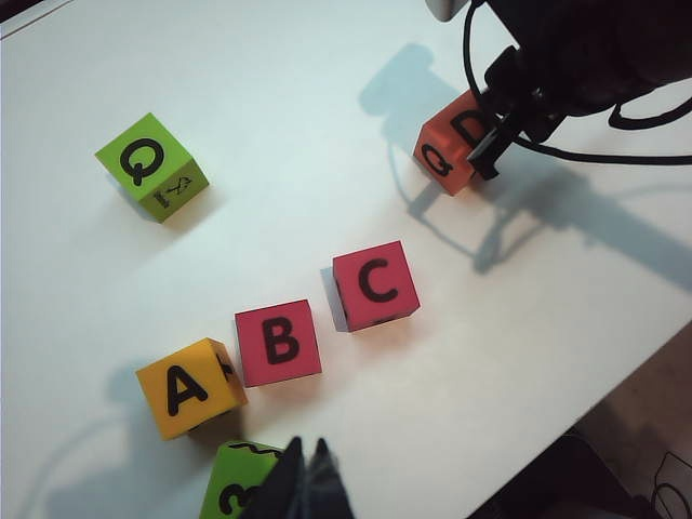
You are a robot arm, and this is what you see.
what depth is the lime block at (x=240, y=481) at Roughly 311 millimeters.
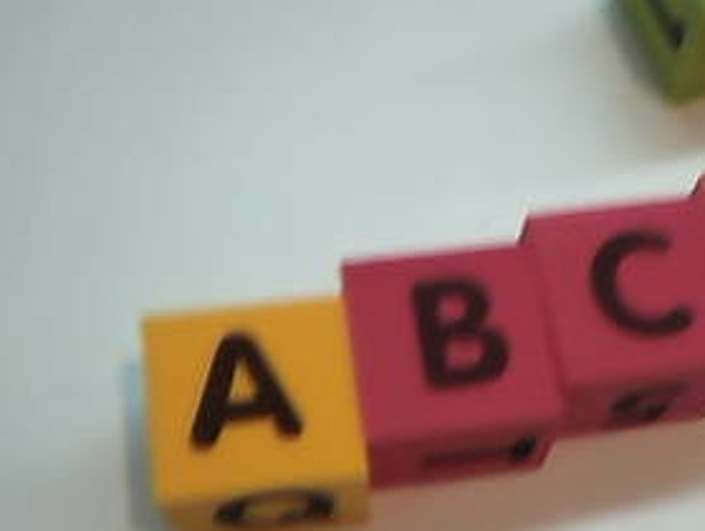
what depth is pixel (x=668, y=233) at Roughly 299 millimeters.
